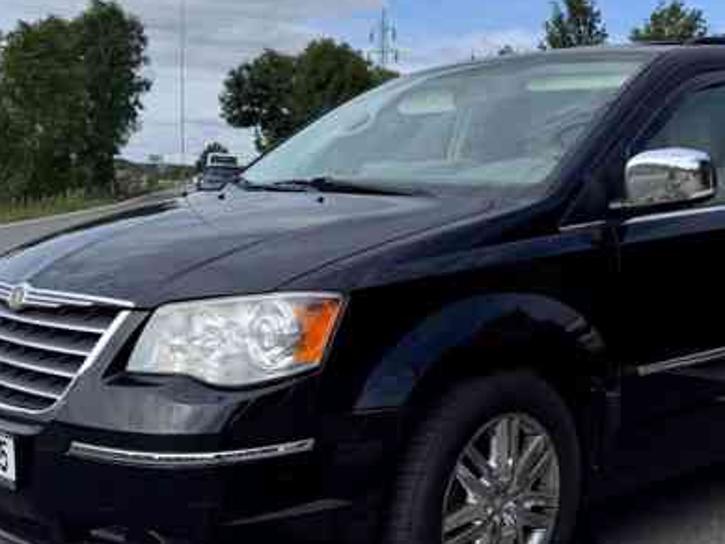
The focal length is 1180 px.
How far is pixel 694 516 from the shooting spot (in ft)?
14.4

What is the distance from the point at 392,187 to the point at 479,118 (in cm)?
56

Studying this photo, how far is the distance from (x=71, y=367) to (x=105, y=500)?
1.18 ft

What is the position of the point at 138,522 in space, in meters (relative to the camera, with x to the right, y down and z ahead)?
(-0.54, 0.61, 2.98)

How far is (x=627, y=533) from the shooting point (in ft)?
13.9

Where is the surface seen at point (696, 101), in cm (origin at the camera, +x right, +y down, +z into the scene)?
(120, -62, 414)

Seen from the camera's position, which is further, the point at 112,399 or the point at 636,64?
the point at 636,64

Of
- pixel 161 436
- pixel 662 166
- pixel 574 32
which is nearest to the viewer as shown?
pixel 161 436

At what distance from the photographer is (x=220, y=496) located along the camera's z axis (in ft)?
9.53

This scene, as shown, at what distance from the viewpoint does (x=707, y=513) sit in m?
4.44

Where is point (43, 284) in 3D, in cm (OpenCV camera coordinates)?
(-87, 3, 337)

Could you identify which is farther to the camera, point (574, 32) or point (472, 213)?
point (574, 32)

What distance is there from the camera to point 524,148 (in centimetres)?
390

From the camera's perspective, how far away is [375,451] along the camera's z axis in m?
3.02

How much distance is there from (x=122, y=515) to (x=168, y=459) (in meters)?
0.21

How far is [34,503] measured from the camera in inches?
125

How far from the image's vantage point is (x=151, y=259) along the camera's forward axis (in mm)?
3280

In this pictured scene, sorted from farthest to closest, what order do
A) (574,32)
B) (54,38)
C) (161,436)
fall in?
1. (54,38)
2. (574,32)
3. (161,436)

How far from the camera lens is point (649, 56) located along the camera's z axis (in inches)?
163

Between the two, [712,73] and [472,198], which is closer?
[472,198]

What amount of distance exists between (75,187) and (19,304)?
54.7 meters

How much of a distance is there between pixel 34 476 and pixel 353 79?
248 ft

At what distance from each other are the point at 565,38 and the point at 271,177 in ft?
90.1
